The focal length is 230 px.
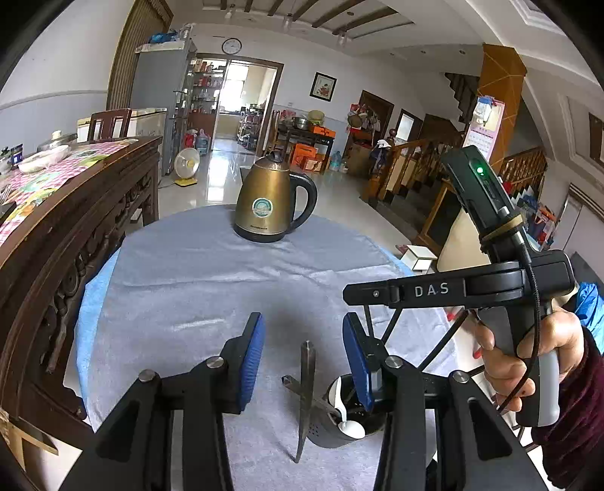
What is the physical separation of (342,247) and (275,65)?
4549mm

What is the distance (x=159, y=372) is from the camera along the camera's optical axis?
26.7 centimetres

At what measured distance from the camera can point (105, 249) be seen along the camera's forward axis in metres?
0.408

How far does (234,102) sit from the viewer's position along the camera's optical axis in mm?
3839

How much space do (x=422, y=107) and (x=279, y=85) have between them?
3.745m

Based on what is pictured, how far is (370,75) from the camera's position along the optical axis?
3767mm

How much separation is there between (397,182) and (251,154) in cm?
285.3

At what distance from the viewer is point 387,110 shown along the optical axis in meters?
4.435

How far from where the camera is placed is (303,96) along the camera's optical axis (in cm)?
384.5

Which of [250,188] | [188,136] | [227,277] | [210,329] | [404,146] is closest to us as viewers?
[210,329]

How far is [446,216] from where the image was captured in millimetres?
2122

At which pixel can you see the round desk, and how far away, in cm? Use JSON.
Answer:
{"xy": [211, 287], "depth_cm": 44.1}

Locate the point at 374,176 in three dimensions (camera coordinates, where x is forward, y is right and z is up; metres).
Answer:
(3.271, 1.111, 1.260)

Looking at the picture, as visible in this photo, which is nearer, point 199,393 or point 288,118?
point 199,393

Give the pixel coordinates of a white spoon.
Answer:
[345,419]

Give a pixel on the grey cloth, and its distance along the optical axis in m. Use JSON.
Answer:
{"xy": [189, 302], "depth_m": 0.393}

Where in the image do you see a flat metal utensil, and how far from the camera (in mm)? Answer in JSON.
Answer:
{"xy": [307, 393], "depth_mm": 116}

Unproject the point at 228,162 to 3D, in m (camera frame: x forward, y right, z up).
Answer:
(3.442, -1.206, 1.588)

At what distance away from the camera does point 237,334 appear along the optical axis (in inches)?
14.59

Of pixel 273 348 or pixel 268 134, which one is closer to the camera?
pixel 273 348

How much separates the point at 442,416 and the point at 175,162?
2768 millimetres
